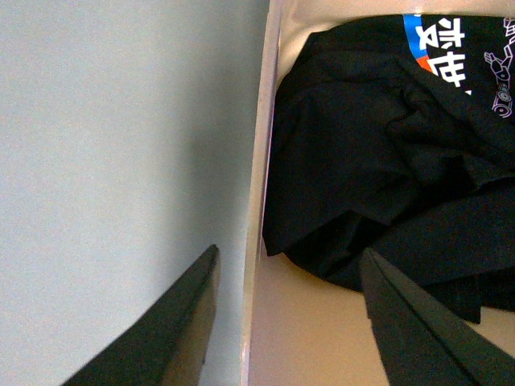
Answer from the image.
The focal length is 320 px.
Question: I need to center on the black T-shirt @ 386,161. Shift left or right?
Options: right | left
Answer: right

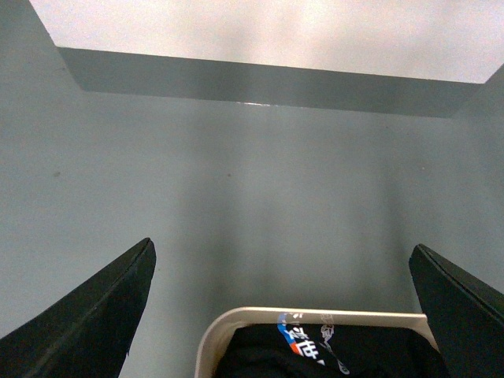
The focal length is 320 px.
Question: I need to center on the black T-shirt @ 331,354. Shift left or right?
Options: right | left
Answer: right

